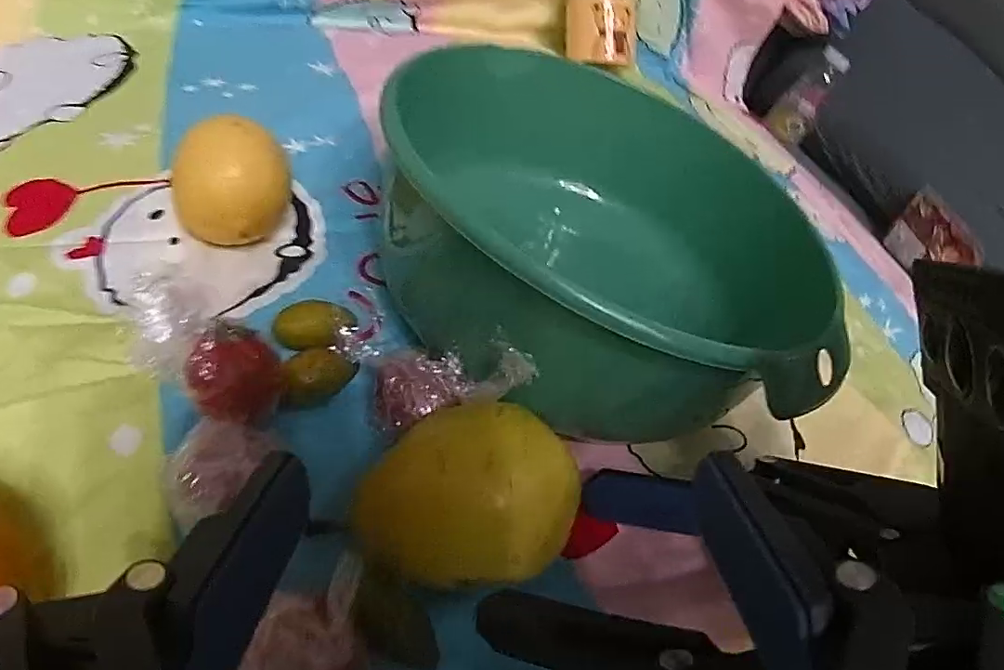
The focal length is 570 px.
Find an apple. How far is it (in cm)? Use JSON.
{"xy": [466, 505], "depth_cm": 13.4}
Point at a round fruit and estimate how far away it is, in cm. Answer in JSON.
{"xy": [231, 179], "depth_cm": 20.1}
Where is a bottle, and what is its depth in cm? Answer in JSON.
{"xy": [601, 3], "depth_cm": 48.3}
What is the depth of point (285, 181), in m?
0.220
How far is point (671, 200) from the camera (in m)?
0.316
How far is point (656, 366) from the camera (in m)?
0.161
